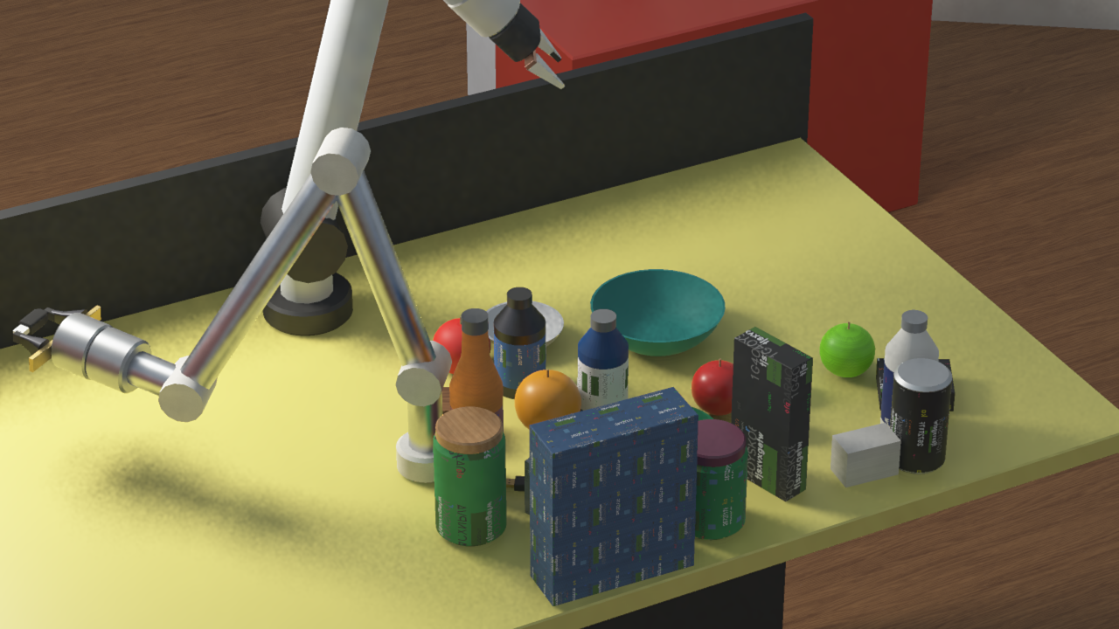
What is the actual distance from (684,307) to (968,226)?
2011 millimetres

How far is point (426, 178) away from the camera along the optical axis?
12.538 feet

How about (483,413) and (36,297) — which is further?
(36,297)

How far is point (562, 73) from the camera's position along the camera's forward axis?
12.667 feet

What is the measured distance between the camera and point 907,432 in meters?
3.397

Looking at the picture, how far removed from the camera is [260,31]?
6268mm

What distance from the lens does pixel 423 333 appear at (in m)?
3.333

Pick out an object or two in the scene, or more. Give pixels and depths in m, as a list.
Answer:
- plug [32, 321]: 3.425 m
- box [613, 495]: 3.180 m

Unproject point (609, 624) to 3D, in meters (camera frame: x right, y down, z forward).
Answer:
(0.074, 0.456, 4.381)

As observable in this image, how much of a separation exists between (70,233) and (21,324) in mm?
219

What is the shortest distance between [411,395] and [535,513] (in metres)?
0.238

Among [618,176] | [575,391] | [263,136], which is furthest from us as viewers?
[263,136]

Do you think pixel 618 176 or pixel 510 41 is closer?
pixel 510 41

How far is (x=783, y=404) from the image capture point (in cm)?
331.8

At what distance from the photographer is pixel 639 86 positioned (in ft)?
12.824

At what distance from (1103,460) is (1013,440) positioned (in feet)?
5.056

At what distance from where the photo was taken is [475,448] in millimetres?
3240

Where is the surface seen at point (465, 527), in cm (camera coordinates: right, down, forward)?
(-10.4, 23.5, 329.4)
